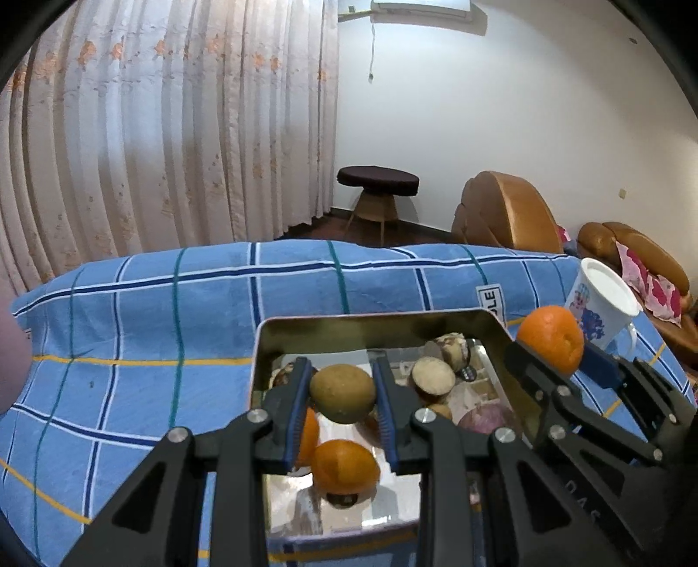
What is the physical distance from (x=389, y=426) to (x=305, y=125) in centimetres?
199.9

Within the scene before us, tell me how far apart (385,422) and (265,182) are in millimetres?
1626

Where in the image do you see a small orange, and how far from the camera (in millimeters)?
(345, 467), 123 millimeters

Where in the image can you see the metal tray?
[262, 345]

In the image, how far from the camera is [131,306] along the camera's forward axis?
0.203 metres

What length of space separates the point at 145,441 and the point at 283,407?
6.11 inches

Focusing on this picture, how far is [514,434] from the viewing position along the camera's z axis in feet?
0.206

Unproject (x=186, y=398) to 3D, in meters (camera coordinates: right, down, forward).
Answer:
(-0.123, 0.080, 0.176)

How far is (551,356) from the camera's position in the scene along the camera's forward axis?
0.102m

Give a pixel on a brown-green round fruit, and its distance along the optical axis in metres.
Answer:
(345, 393), 0.099 metres

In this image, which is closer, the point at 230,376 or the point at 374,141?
the point at 230,376

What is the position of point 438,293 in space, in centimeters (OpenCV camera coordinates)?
(9.4, -0.5, 24.6)

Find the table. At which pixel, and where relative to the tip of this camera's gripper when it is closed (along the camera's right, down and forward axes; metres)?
(131, 332), offset (-0.206, -0.001, 0.071)

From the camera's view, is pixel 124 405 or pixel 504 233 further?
pixel 504 233

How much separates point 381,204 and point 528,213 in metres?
1.117

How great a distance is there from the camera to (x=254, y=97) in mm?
1100

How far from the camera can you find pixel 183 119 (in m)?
0.794

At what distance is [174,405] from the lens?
0.169m

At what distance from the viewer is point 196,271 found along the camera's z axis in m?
0.223

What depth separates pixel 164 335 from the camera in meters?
0.208

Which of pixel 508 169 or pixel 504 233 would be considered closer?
pixel 504 233
